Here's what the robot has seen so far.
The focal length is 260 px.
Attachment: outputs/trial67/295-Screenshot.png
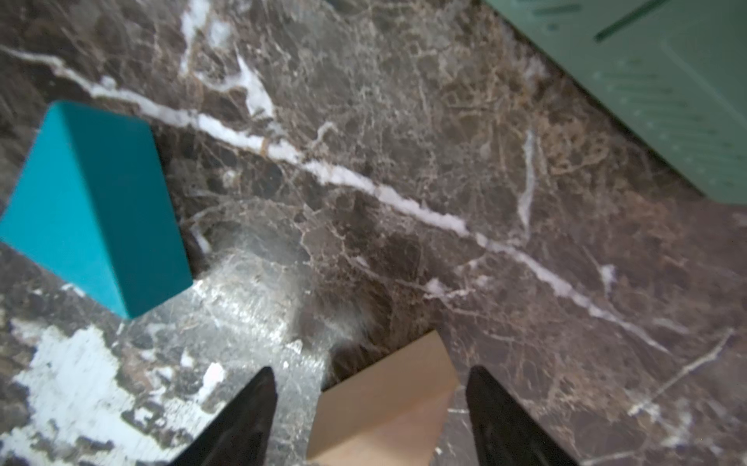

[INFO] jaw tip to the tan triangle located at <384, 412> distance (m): 0.009
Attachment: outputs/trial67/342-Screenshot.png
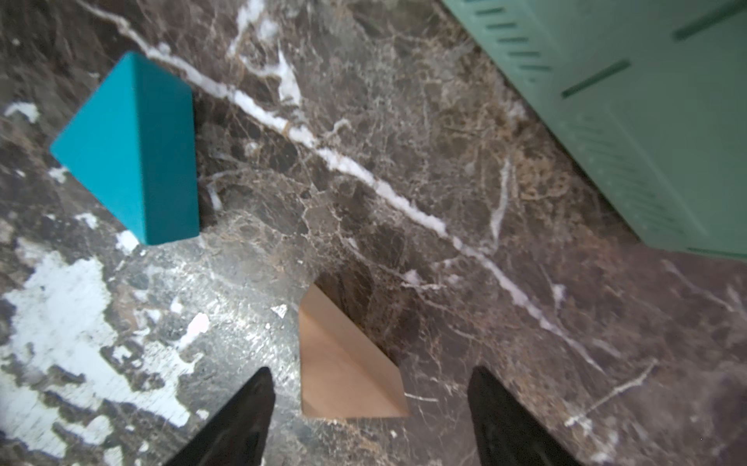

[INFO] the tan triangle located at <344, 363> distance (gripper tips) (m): 0.012
